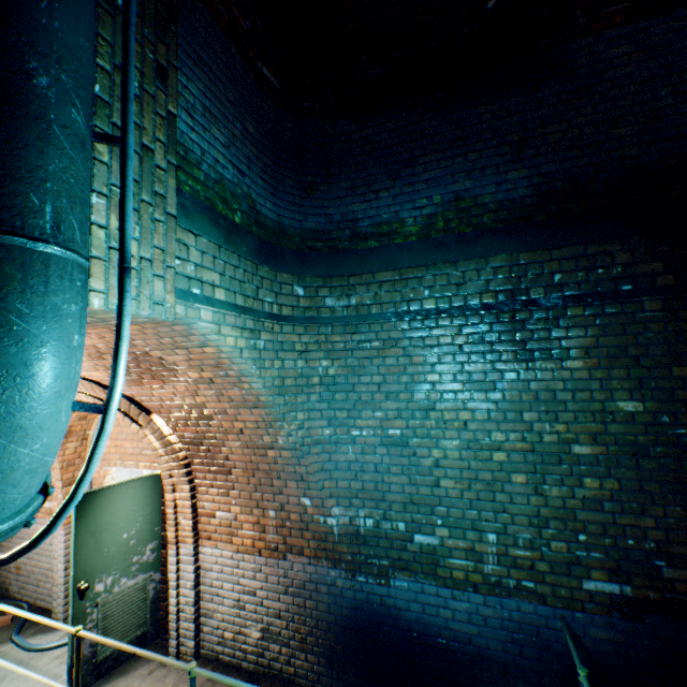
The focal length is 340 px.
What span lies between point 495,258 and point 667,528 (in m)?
2.64

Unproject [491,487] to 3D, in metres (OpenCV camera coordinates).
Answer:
(1.38, 1.35, 3.21)

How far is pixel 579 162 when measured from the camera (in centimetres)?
314

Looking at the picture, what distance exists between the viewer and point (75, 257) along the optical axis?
3.89ft

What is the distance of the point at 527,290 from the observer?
322 cm

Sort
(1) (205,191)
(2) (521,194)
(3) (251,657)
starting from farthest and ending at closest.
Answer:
(3) (251,657)
(2) (521,194)
(1) (205,191)

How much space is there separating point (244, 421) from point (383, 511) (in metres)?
1.74

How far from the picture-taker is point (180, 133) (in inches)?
98.3

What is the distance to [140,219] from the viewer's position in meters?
2.00

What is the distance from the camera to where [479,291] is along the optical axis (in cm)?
337

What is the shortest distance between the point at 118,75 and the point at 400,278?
8.74 feet

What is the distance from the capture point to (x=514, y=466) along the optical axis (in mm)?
3160

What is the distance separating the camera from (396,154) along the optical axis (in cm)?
374

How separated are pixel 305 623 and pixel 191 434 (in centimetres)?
244

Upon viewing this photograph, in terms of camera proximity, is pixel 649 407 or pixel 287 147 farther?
pixel 287 147

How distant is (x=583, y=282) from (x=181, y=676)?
593cm

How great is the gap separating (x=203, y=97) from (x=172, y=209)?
3.97 ft

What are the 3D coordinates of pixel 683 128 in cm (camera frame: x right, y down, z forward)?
(286, -181, 289)

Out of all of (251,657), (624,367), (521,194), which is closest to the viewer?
(624,367)

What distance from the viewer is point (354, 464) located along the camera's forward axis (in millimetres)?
3660

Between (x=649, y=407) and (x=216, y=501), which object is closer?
(x=649, y=407)

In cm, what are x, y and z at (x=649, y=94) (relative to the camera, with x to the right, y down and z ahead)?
(266, -216, 299)

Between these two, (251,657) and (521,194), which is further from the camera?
(251,657)
